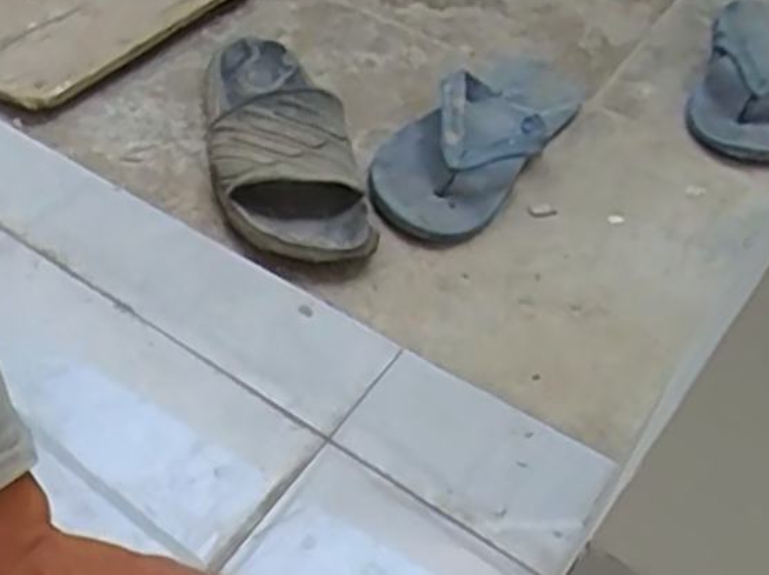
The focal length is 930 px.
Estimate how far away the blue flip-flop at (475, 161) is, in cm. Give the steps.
Edge pixels: (547, 62), (395, 227)
True size ≈ 18.1 cm
Size in the image = √((547 − 395)² + (227 − 62)²) = 224 px
Distance = focal length × true size ÷ size in the image = 930 × 18.1 ÷ 224 = 75.1 cm
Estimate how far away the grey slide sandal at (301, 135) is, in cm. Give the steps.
Edge pixels: (249, 36), (312, 263)
True size ≈ 18.1 cm
Size in the image = √((312 − 249)² + (263 − 36)²) = 236 px
Distance = focal length × true size ÷ size in the image = 930 × 18.1 ÷ 236 = 71.3 cm
